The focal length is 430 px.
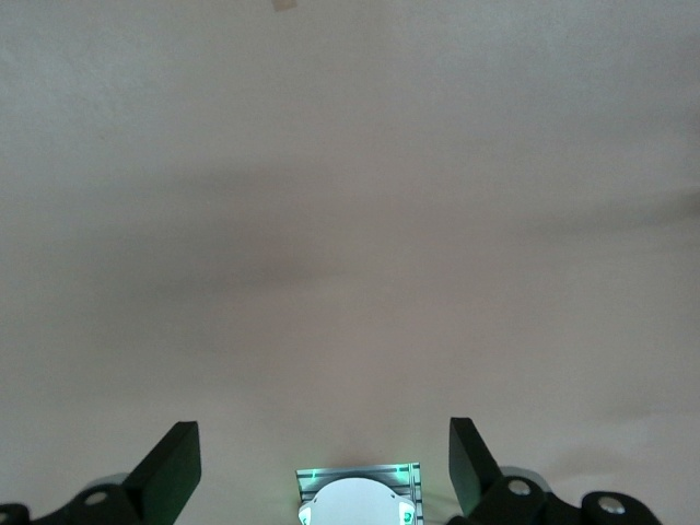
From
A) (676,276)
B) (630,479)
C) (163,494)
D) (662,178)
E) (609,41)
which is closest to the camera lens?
(163,494)

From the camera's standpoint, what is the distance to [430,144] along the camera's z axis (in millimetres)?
465

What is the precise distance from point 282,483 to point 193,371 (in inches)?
9.59

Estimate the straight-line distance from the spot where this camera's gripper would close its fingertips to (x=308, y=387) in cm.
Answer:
44.7

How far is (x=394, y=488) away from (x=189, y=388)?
0.35 meters

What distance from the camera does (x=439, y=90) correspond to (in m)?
0.44

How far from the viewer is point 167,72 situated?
17.34 inches

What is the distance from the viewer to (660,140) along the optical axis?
458mm

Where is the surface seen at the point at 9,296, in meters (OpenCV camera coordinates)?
(-0.448, 0.039, 0.547)

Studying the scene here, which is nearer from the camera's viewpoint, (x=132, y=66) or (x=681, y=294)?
(x=132, y=66)

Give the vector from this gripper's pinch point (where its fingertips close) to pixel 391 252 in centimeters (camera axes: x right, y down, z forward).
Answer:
(5.6, -8.1, 35.0)

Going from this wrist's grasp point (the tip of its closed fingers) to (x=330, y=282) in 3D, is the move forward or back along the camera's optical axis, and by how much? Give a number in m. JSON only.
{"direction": "forward", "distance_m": 0.368}

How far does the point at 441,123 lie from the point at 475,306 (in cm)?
23.1

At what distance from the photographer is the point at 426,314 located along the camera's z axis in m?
0.55

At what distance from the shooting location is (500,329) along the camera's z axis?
1.819 ft

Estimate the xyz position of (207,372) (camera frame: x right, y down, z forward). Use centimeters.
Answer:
(-20.4, 14.7, 58.9)

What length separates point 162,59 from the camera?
1.430ft

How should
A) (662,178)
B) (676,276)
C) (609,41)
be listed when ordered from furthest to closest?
(676,276) > (662,178) > (609,41)

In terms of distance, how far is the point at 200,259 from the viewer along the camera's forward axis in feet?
1.72

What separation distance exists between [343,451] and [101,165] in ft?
1.67

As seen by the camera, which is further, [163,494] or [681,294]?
[681,294]

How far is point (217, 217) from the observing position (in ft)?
1.64

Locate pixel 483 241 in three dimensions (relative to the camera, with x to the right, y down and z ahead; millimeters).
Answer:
(156, -31, 507)

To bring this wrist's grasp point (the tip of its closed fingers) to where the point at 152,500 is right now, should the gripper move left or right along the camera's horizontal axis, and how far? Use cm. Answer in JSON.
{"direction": "left", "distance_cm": 4.5}

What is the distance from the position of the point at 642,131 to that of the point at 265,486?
0.71 metres

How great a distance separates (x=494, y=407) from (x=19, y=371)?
676mm

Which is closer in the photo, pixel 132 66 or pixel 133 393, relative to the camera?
pixel 132 66
